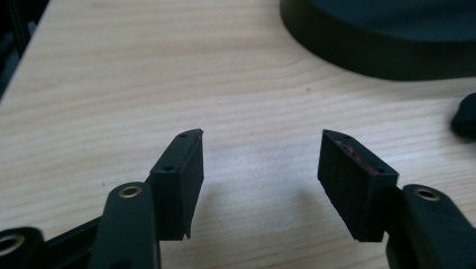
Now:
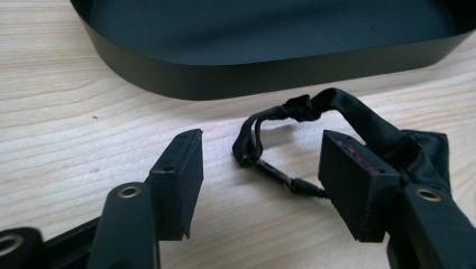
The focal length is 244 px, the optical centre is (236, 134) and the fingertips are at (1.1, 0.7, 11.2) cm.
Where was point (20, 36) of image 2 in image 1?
[230, 26]
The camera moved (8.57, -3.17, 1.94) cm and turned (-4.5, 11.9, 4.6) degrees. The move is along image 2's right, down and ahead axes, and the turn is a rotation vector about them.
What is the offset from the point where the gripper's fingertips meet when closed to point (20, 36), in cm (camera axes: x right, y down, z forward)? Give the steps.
Match in image 1: (230, 26)
Lens distortion: small
With the camera's turn undone = (230, 26) rotated by (4.5, -11.9, -4.6) degrees = (167, 1)
Parallax in x = 167 − 20 = 147 px
Pixels from centre = 167 − 236 = -69 px
Depth = (focal length × move right − pixels from centre × move ahead) ÷ parallax = (244 × 8.57 − (-69) × 1.94) ÷ 147 = (2091.08 − (-133.86)) ÷ 147 = 2224.94 ÷ 147 = 15.1 cm
Right of the camera = (x − centre x) × depth ÷ focal length = (20 − 236) × 15.1 ÷ 244 = -13.4 cm
Down from the camera = (y − centre y) × depth ÷ focal length = (36 − 134) × 15.1 ÷ 244 = -6.1 cm
Offset = (right, down, depth) − fingertips = (-13.4, -6.1, 15.1) − (1.1, 0.7, 11.2) = (-14.5, -6.8, 3.9) cm
Is that point where the fingertips would close? no
